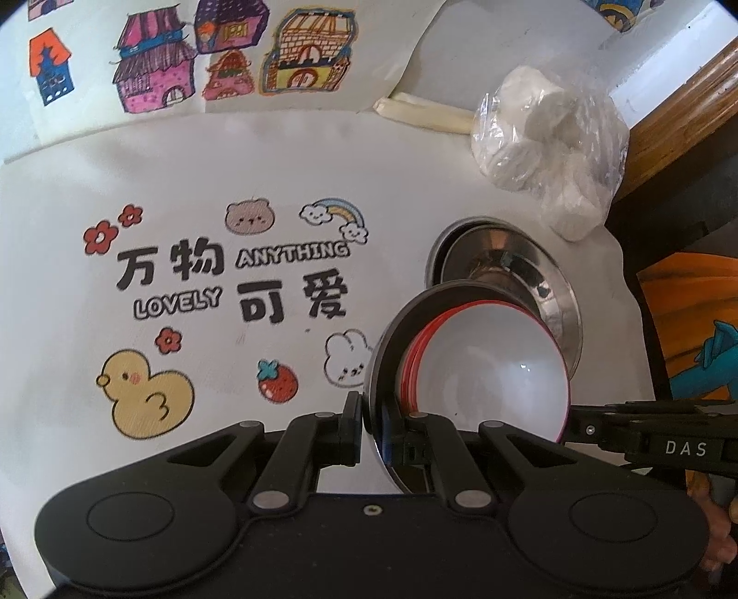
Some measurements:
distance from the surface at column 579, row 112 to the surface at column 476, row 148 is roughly 12.7 centimeters
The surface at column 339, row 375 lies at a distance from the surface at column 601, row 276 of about 37.1 centimeters.
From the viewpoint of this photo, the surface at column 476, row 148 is 34.1 centimeters away.
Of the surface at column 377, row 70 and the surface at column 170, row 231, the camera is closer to the surface at column 170, row 231.
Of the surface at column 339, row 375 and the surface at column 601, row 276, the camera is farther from the surface at column 601, row 276.
